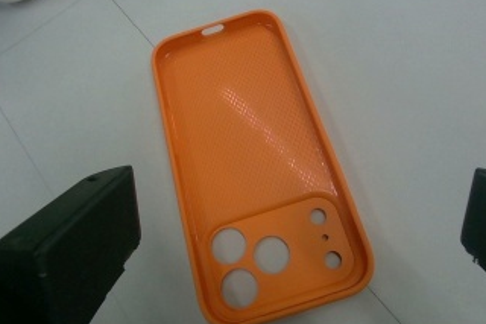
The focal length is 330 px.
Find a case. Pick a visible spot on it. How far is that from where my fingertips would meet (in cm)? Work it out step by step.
Where the fingertips would meet: pixel (294, 180), depth ≈ 11.2 cm
Case: pixel (258, 162), depth ≈ 16.5 cm
Forward = object depth - fingertip depth = 16.5 - 11.2 = 5.3 cm
Right of the fingertips ≈ -1.3 cm
Down from the fingertips ≈ -0.6 cm
Total distance = √(forward² + right² + down²) = √(5.3² + (-1.3)² + (-0.6)²) = 5.5 cm
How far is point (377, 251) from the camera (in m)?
0.15
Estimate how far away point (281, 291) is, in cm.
14.5
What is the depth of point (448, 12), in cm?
18.3
